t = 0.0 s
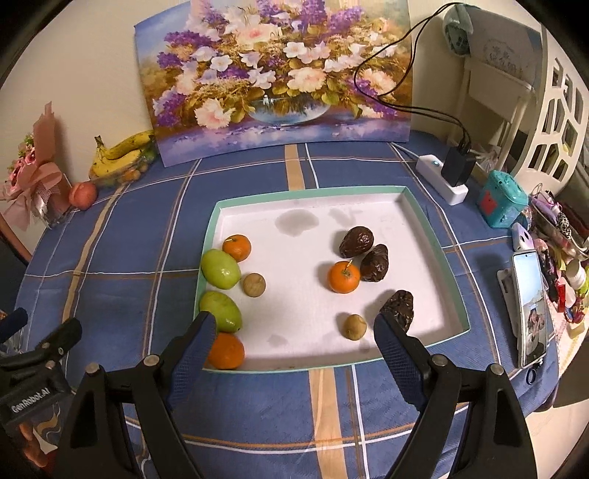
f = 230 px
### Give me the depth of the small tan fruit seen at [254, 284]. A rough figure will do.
about 24 cm

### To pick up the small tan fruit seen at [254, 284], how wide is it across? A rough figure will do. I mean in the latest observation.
about 3 cm

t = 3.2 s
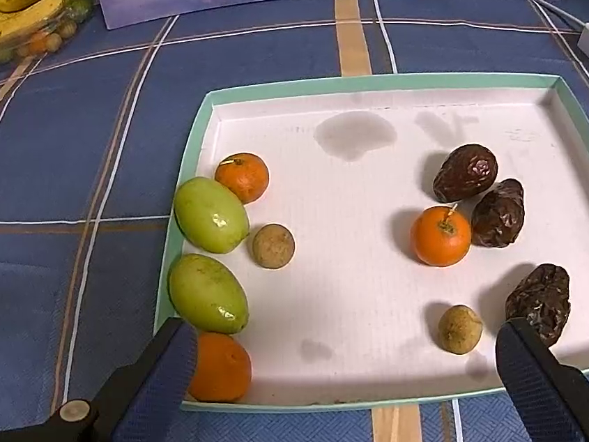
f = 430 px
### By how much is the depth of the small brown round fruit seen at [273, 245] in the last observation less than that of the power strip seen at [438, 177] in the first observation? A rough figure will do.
9 cm

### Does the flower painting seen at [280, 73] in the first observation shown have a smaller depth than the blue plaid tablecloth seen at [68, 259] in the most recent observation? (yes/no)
no

